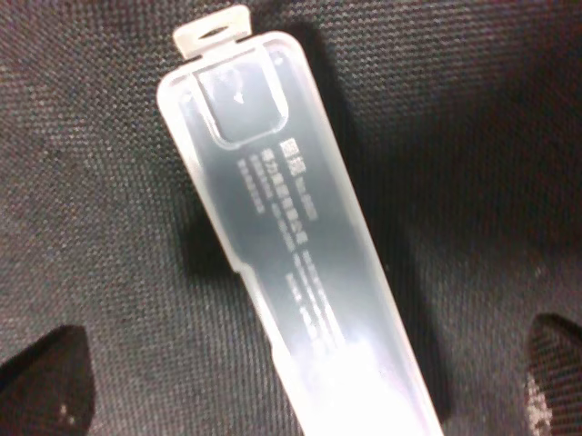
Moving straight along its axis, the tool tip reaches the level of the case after 1.3 centimeters.
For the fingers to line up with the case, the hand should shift 0.5 centimeters to the left.
